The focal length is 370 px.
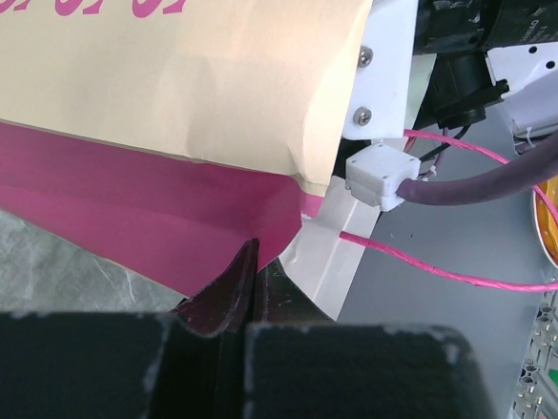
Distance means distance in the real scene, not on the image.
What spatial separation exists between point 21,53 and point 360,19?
121 millimetres

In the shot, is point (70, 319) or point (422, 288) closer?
point (70, 319)

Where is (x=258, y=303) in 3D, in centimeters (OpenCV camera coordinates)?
(-0.5, 2.2, 8.8)

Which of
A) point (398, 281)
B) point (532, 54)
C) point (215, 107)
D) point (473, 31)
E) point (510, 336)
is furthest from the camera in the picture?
point (510, 336)

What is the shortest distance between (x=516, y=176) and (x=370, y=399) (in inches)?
2.86

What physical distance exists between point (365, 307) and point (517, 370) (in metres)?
0.363

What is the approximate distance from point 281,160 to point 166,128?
3.6 centimetres

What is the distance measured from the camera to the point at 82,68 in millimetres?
122

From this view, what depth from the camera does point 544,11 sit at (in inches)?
6.00

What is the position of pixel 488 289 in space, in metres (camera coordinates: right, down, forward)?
(0.335, 0.128, 0.595)

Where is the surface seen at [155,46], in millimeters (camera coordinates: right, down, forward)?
(-37, -49, 111)

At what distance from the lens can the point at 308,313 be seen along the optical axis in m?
0.081

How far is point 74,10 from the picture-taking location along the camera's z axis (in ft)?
0.416

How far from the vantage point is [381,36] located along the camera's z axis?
0.105m

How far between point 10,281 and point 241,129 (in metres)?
0.259

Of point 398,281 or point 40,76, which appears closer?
point 40,76

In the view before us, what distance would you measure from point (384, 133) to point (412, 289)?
0.416m

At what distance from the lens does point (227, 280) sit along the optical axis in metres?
0.102

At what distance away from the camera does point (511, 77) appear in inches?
13.17

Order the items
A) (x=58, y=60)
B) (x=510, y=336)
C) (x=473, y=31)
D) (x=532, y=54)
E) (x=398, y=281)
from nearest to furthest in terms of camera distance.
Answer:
(x=58, y=60)
(x=473, y=31)
(x=532, y=54)
(x=398, y=281)
(x=510, y=336)

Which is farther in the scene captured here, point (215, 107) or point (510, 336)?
point (510, 336)

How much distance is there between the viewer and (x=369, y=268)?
458 mm

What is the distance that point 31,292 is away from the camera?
0.274 m
